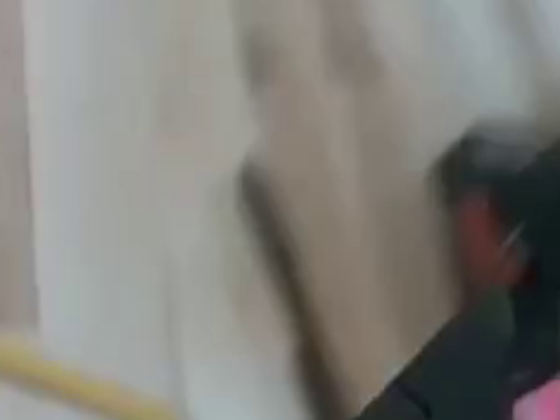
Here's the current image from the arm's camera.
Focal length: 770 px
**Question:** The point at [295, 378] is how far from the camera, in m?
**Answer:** Around 0.302 m

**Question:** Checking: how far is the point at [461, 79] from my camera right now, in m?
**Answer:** Around 0.417 m

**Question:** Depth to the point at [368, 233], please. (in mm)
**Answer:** Around 346 mm

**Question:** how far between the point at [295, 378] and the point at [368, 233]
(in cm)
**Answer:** Around 7.6 cm

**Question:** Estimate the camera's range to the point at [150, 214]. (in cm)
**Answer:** Around 31.1 cm

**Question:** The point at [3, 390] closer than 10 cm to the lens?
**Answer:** No

